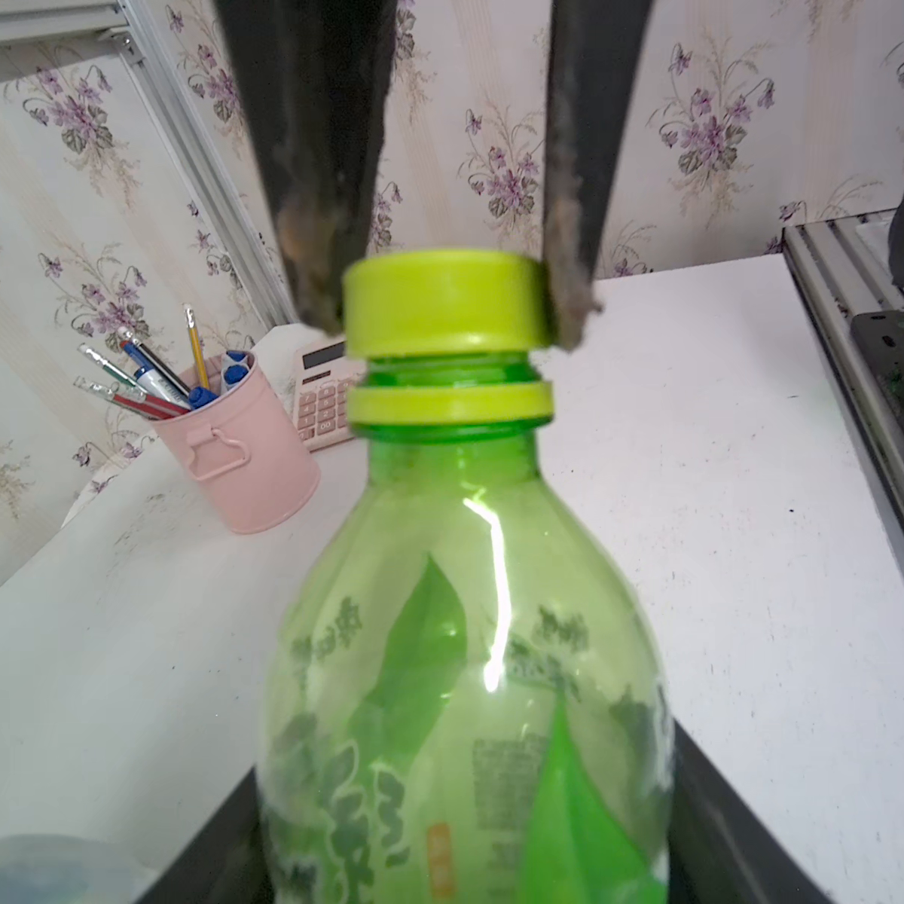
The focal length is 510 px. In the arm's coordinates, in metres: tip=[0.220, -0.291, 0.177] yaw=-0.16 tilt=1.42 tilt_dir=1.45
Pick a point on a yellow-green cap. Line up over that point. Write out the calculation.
Yellow-green cap: at (442, 304)
Where the gripper would land: (483, 733)
Offset right in the image ~ 0.014 m (as if seen from straight overhead; perspective puts the point's pixel left of the landing spot)
Offset up in the image ~ 0.015 m
Image right, in the arm's axes = (cos(yaw), sin(yaw)) = (cos(-0.16), sin(-0.16)) = (0.987, -0.159)
Image up, in the arm's axes = (-sin(yaw), cos(yaw)) = (0.159, 0.987)
Move = offset right * image right + offset up * image up = 0.014 * (0.987, -0.159) + 0.015 * (0.159, 0.987) = (0.016, 0.013) m
Goal = tip + move = (0.220, -0.291) + (0.016, 0.013) = (0.236, -0.278) m
Distance to move = sqrt(0.016**2 + 0.013**2) = 0.021 m
Lined up already (within 0.02 m)? 0.021 >= 0.02, so no
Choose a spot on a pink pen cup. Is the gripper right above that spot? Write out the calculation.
Pink pen cup: at (239, 445)
Where the gripper would land: (483, 733)
Offset right in the image ~ -0.210 m
Offset up in the image ~ 0.265 m
Image right, in the arm's axes = (cos(yaw), sin(yaw)) = (cos(-0.16), sin(-0.16)) = (0.987, -0.159)
Image up, in the arm's axes = (-sin(yaw), cos(yaw)) = (0.159, 0.987)
Move = offset right * image right + offset up * image up = -0.210 * (0.987, -0.159) + 0.265 * (0.159, 0.987) = (-0.165, 0.295) m
Goal = tip + move = (0.220, -0.291) + (-0.165, 0.295) = (0.055, 0.004) m
Distance to move = sqrt((-0.165)**2 + 0.295**2) = 0.338 m
Lined up (within 0.02 m)? 0.338 >= 0.02, so no
